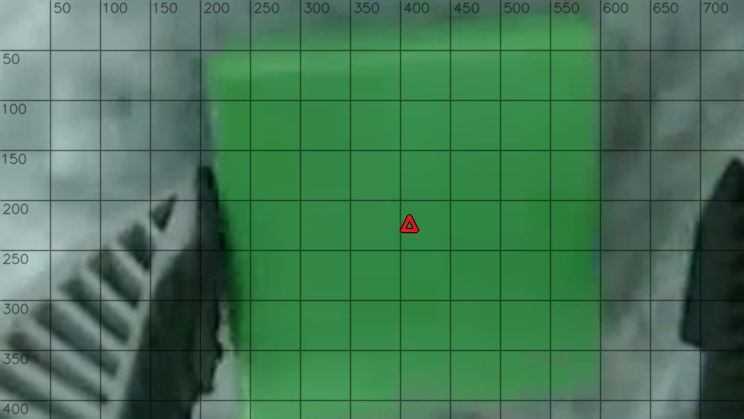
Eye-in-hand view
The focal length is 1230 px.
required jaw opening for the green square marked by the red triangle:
33mm
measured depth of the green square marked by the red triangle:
110mm
